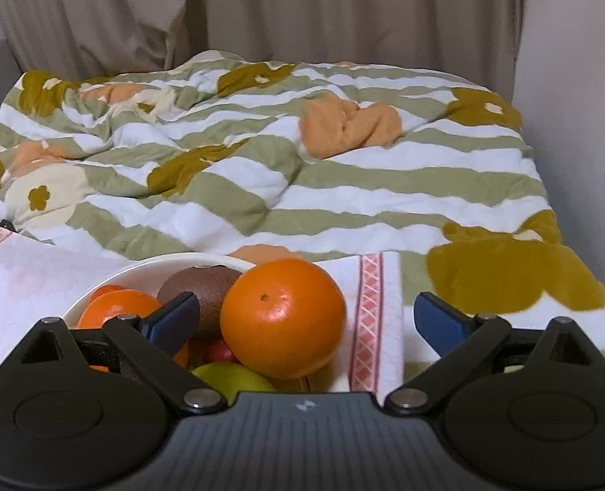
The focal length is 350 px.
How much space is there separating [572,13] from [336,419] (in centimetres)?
92.2

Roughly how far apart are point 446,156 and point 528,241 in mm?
306

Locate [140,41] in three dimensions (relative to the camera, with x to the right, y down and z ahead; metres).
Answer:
(-0.621, -0.756, 1.073)

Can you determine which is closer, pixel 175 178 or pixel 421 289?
pixel 421 289

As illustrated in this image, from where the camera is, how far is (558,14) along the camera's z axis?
549 millimetres

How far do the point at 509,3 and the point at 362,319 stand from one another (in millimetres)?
1087

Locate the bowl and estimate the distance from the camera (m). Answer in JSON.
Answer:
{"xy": [149, 272], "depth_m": 0.228}

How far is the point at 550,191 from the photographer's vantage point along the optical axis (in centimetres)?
74.6

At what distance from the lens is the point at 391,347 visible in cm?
20.7

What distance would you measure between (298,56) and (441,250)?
3.393ft

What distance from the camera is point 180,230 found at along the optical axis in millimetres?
511

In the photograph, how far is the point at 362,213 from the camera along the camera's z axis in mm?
560

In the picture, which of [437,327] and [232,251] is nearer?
[437,327]

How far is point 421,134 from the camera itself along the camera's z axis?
2.209 ft

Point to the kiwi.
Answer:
(200,288)

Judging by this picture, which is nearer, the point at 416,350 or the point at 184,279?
the point at 184,279

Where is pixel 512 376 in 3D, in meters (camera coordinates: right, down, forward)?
(0.042, 0.028, 0.059)

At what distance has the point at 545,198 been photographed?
513mm

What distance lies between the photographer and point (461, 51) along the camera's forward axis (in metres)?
1.010
